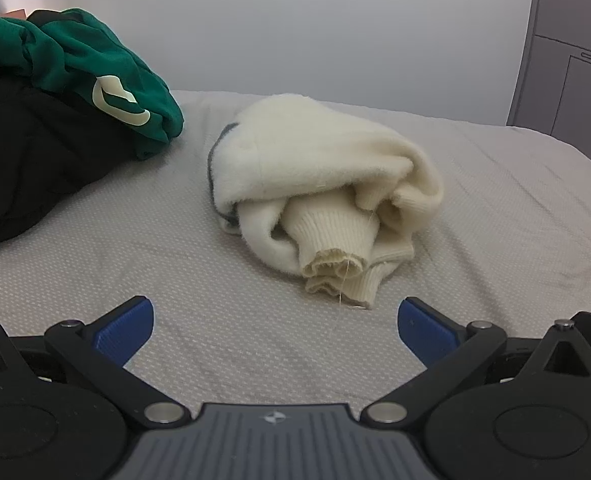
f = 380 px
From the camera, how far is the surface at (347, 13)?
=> Somewhere near 153.6 cm.
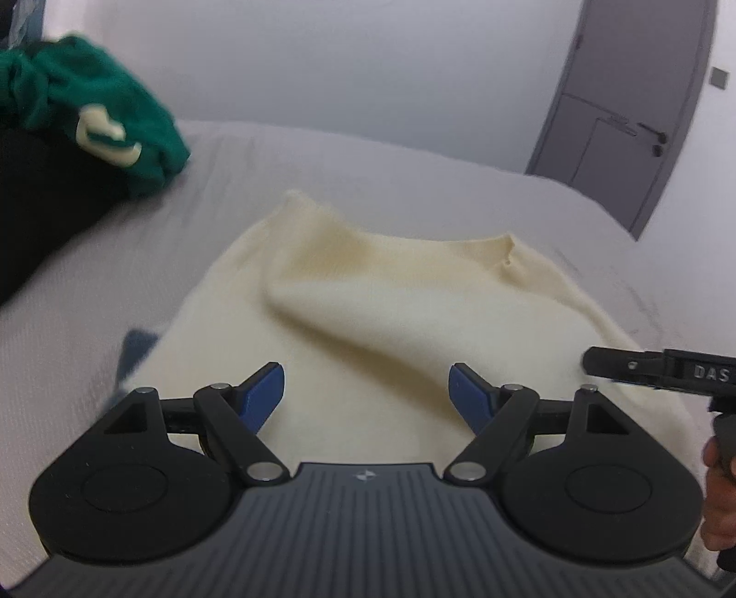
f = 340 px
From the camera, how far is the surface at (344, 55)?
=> Somewhere near 127.7 cm.
